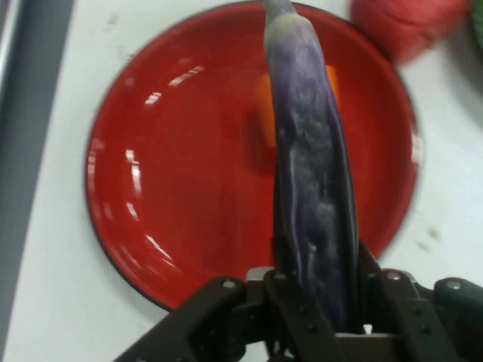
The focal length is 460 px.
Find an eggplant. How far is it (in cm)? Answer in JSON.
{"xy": [318, 200], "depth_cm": 16.1}
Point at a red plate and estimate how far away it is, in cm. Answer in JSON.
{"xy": [182, 164], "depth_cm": 36.9}
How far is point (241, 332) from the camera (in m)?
0.13
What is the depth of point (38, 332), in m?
0.37
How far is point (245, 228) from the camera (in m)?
0.35
